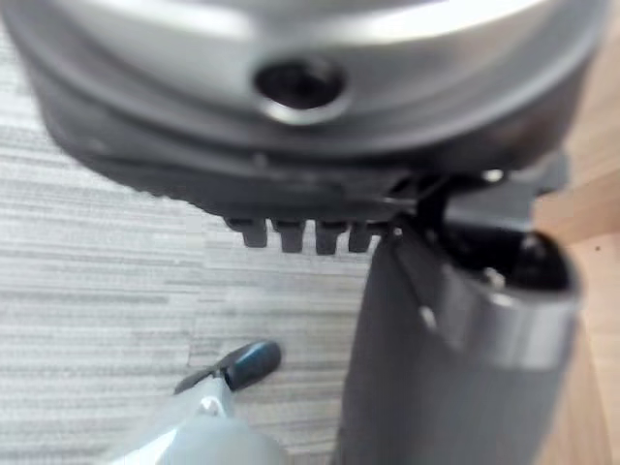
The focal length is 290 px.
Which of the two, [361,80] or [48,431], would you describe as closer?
[361,80]

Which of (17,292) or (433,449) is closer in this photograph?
(433,449)

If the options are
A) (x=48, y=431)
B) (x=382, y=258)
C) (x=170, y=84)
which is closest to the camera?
(x=170, y=84)

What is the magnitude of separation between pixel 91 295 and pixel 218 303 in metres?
0.20

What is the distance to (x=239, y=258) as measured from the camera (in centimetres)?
57.3

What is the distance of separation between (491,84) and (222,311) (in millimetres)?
558

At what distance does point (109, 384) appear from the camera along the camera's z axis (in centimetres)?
47.1

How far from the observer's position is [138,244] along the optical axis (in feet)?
1.70

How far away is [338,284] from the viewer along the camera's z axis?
631 mm

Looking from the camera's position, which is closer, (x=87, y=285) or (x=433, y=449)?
(x=433, y=449)

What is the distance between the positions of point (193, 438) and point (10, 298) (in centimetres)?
55.0

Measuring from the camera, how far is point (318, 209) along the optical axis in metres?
0.08

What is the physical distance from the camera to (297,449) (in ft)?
1.81

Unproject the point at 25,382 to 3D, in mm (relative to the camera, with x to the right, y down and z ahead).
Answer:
(-462, 205, 439)

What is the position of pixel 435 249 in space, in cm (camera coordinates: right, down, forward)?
(2.0, 0.0, 5.2)

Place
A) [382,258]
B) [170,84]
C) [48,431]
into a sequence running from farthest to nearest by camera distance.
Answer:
[48,431] > [382,258] > [170,84]

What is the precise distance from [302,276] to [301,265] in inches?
0.89

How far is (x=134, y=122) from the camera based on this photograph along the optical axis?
4.6 cm

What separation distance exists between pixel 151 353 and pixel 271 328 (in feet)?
0.68

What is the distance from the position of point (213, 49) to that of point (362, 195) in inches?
1.49

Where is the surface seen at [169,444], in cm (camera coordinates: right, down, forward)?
(-5.8, 7.4, 10.9)

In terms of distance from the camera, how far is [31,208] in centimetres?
48.1

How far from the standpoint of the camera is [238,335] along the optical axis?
54.3cm
